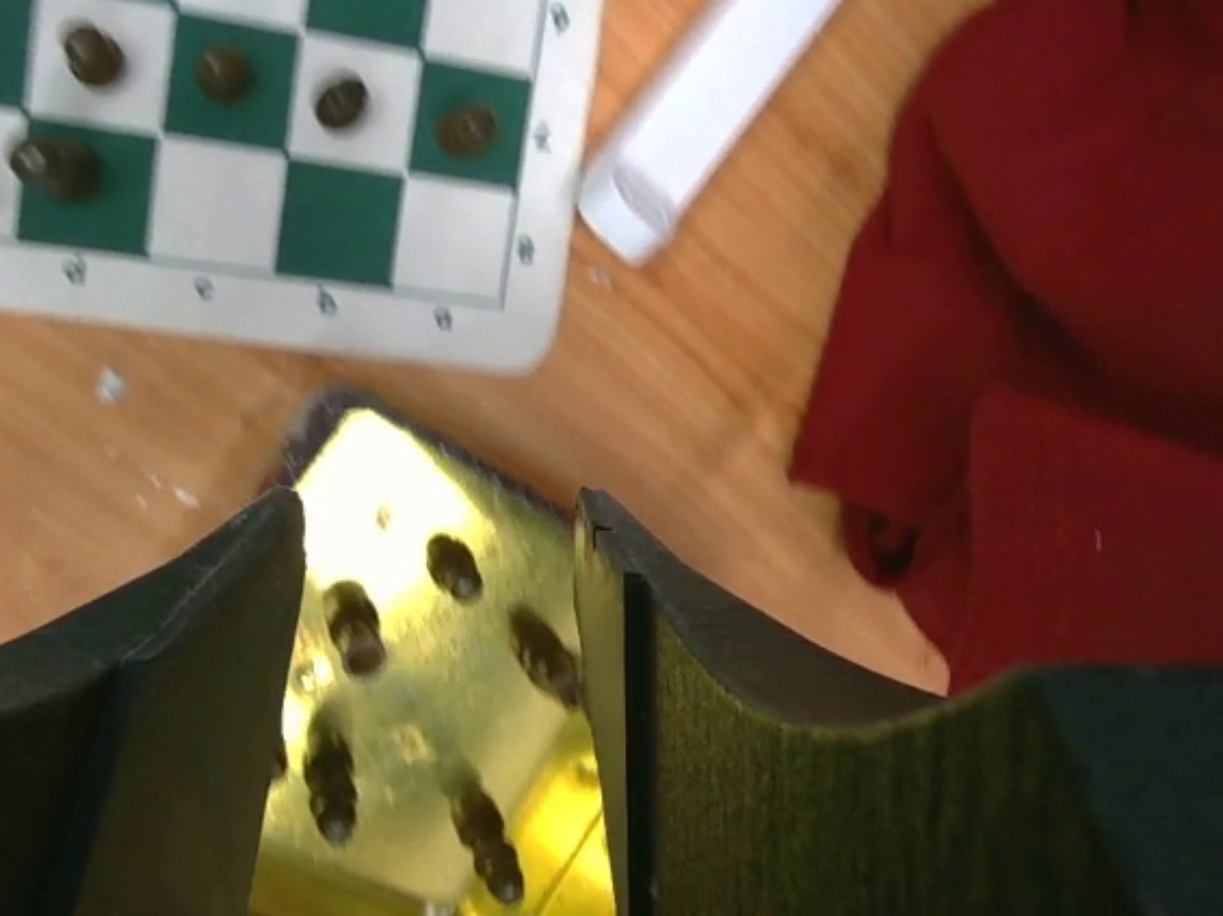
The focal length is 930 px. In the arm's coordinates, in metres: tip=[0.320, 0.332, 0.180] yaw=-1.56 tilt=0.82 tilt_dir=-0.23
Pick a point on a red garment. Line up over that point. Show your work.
Red garment: at (1122, 234)
Where the gripper would land: (337, 416)
Offset right in the image ~ 0.195 m
Offset up in the image ~ 0.053 m
Image right, in the arm's axes = (cos(yaw), sin(yaw)) = (cos(-1.56), sin(-1.56)) = (0.011, -1.000)
Image up, in the arm's axes = (-sin(yaw), cos(yaw)) = (1.000, 0.011)
Move = offset right * image right + offset up * image up = 0.195 * (0.011, -1.000) + 0.053 * (1.000, 0.011) = (0.055, -0.194) m
New position = tip + move = (0.320, 0.332) + (0.055, -0.194) = (0.375, 0.138) m
Distance to move = sqrt(0.055**2 + (-0.194)**2) = 0.202 m
Lined up already (within 0.02 m)? 0.202 >= 0.02, so no
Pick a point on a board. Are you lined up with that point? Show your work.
Board: at (269, 232)
Where the gripper would land: (337, 416)
Offset right in the image ~ -0.020 m
Offset up in the image ~ 0.057 m
Image right, in the arm's axes = (cos(yaw), sin(yaw)) = (cos(-1.56), sin(-1.56)) = (0.011, -1.000)
Image up, in the arm's axes = (-sin(yaw), cos(yaw)) = (1.000, 0.011)
Move = offset right * image right + offset up * image up = -0.020 * (0.011, -1.000) + 0.057 * (1.000, 0.011) = (0.057, 0.021) m
New position = tip + move = (0.320, 0.332) + (0.057, 0.021) = (0.377, 0.353) m
Distance to move = sqrt(0.057**2 + 0.021**2) = 0.061 m
Lined up (within 0.02 m)? 0.061 >= 0.02, so no
